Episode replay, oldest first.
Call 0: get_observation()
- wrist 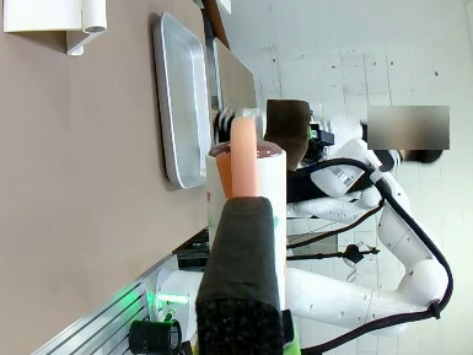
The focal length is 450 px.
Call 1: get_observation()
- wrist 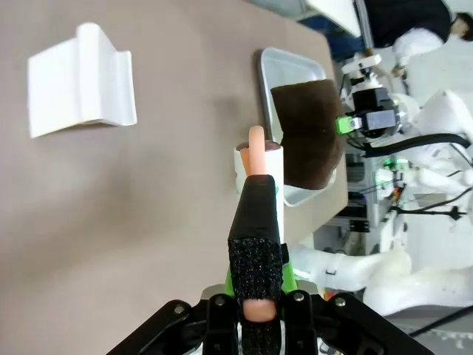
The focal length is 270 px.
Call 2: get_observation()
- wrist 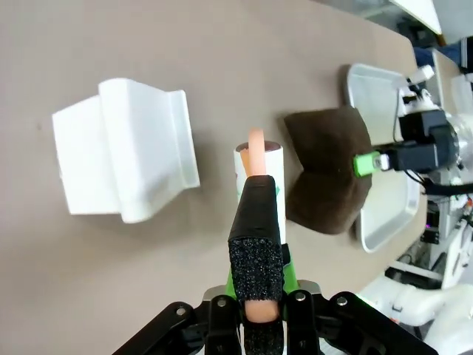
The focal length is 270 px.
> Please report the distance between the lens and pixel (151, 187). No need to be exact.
209 millimetres
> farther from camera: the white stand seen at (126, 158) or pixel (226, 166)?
pixel (226, 166)
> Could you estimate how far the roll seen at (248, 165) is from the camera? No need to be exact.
211 millimetres
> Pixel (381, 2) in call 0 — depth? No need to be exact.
3545 millimetres
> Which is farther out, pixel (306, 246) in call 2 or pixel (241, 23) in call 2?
pixel (306, 246) in call 2
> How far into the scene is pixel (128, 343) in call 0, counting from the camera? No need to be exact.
927 millimetres
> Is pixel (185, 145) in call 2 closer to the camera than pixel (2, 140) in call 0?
yes
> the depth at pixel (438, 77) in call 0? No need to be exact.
3532 millimetres
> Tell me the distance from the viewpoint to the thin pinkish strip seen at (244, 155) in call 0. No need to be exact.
206 millimetres
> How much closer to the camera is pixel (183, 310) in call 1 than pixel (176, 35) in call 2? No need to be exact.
180 millimetres
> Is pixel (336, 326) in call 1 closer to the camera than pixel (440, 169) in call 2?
yes
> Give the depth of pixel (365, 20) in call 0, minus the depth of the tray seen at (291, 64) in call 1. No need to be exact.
2972 millimetres
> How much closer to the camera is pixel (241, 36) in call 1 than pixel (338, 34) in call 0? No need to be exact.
3174 millimetres
